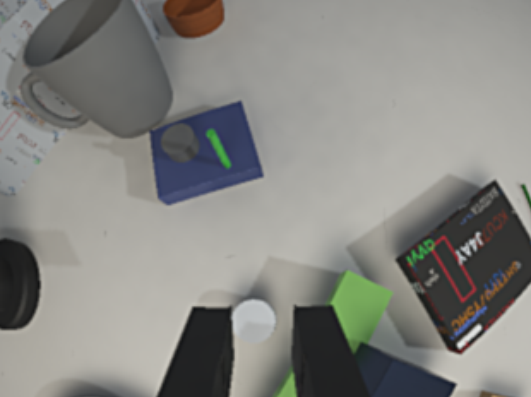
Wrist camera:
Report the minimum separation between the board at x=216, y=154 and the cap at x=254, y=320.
about 8 cm
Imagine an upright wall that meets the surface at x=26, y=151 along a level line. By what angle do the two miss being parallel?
about 0°
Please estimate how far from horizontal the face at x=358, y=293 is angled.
about 0°
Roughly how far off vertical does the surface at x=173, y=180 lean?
about 90°
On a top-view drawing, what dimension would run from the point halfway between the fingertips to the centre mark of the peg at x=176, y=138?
about 14 cm
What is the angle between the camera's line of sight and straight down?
about 19°
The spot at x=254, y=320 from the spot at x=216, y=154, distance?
about 12 cm
